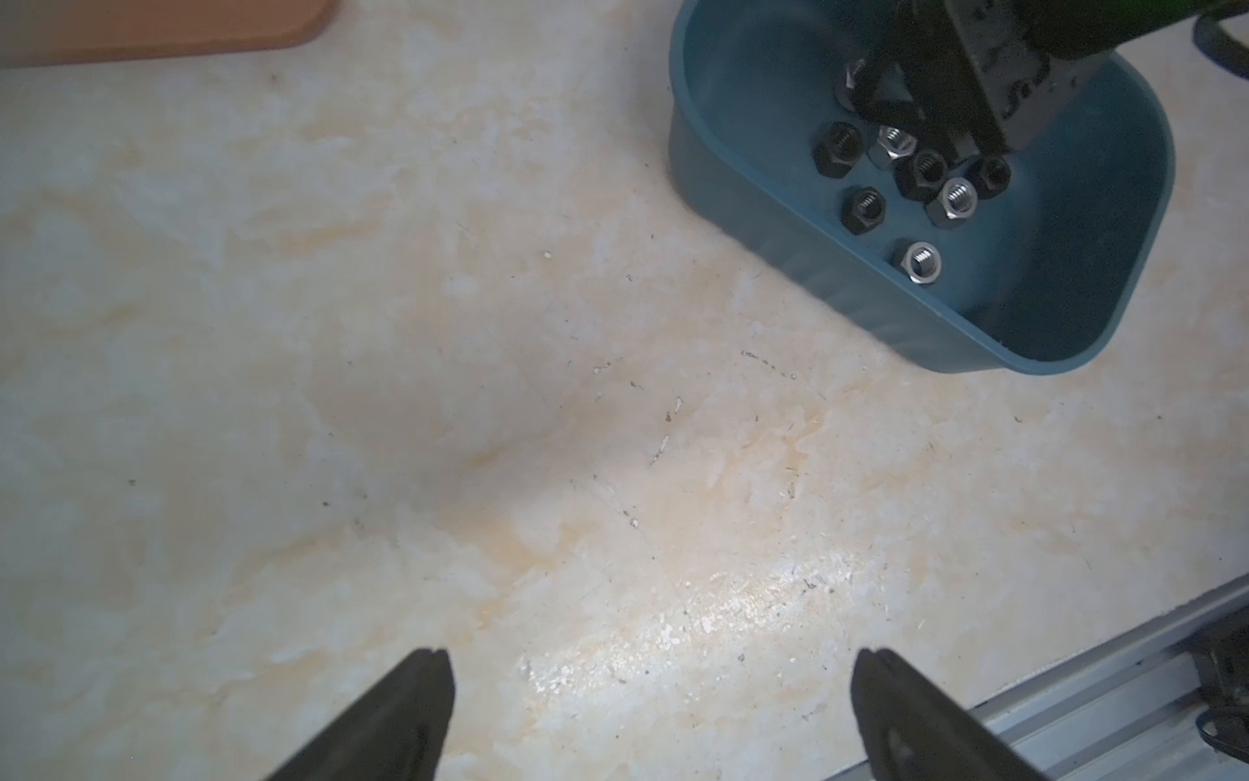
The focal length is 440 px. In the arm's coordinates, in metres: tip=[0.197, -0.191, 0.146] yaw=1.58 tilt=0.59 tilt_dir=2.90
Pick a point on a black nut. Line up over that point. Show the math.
Black nut: pixel (839, 148)
Where the gripper would land: (597, 543)
Offset right in the image ≈ 0.141 m
Offset up in the image ≈ 0.212 m
Image right, in the arm's axes = (cos(yaw), sin(yaw)) = (cos(1.58), sin(1.58)) = (-0.009, 1.000)
Image up, in the arm's axes = (-sin(yaw), cos(yaw)) = (-1.000, -0.009)
Move = offset right × image right + offset up × image up = 0.141 × (-0.009, 1.000) + 0.212 × (-1.000, -0.009) = (-0.213, 0.139) m
Target = tip + move = (0.197, -0.191) + (-0.213, 0.139) = (-0.016, -0.052) m
Length of the move = √((-0.213)² + 0.139²) = 0.254 m
Lined up before moving (within 0.02 m)? 0.254 ≥ 0.02, so no
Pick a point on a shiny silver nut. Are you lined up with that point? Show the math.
Shiny silver nut: pixel (917, 258)
Where the gripper would land: (597, 543)
Offset right in the image ≈ 0.187 m
Offset up in the image ≈ 0.151 m
Image right, in the arm's axes = (cos(yaw), sin(yaw)) = (cos(1.58), sin(1.58)) = (-0.009, 1.000)
Image up, in the arm's axes = (-sin(yaw), cos(yaw)) = (-1.000, -0.009)
Move = offset right × image right + offset up × image up = 0.187 × (-0.009, 1.000) + 0.151 × (-1.000, -0.009) = (-0.153, 0.186) m
Target = tip + move = (0.197, -0.191) + (-0.153, 0.186) = (0.044, -0.005) m
Length of the move = √((-0.153)² + 0.186²) = 0.241 m
Lined up (within 0.02 m)? 0.241 ≥ 0.02, so no
